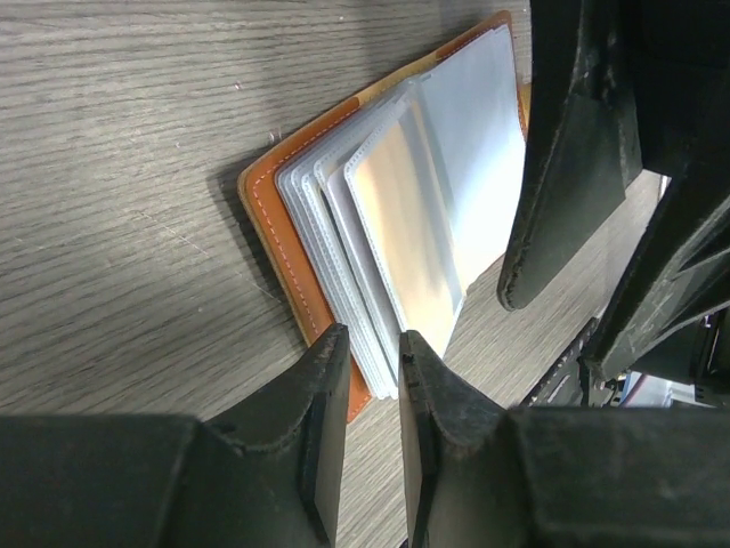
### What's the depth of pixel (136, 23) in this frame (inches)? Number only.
4.4

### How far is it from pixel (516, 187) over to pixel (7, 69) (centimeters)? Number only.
19.8

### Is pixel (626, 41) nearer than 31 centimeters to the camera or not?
yes

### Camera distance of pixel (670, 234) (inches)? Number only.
4.9

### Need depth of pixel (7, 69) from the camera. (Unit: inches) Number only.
3.8

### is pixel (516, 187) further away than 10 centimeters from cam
yes

